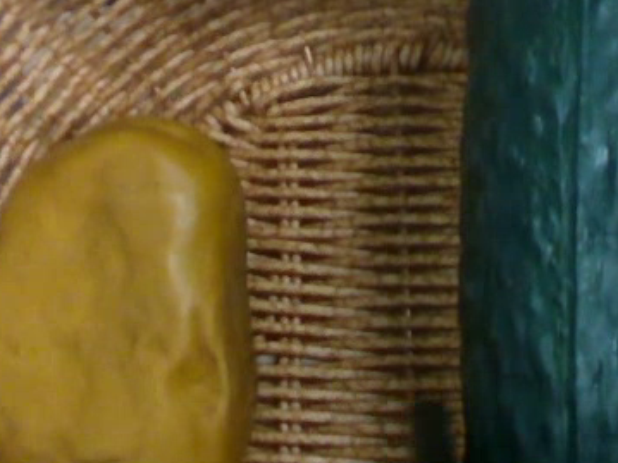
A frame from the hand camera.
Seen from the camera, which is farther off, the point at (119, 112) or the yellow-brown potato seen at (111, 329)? the point at (119, 112)
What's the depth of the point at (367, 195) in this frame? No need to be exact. approximately 259mm
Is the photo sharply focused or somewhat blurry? Somewhat blurry
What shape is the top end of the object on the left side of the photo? Its top end is rounded.
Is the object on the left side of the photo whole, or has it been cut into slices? The part in view looks whole and unsliced.
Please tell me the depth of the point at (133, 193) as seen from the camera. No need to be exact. approximately 214mm
